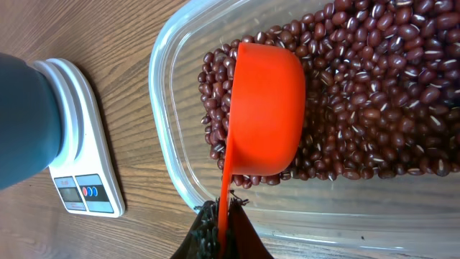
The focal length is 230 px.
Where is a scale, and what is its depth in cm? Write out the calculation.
Position in the image: (83, 177)
Endpoints: (51, 59), (94, 215)
Size in pixels = √((94 − 51)² + (215 − 59)²) = 162 px
Physical size ≈ 21.3 cm
Distance from the camera = focal length × physical size ÷ size in pixels = 230 × 21.3 ÷ 162 = 30.2 cm
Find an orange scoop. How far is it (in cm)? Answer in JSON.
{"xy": [267, 107], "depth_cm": 9.6}
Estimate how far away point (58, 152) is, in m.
0.289
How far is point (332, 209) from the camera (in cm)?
16.1
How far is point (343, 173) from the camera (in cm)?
12.3
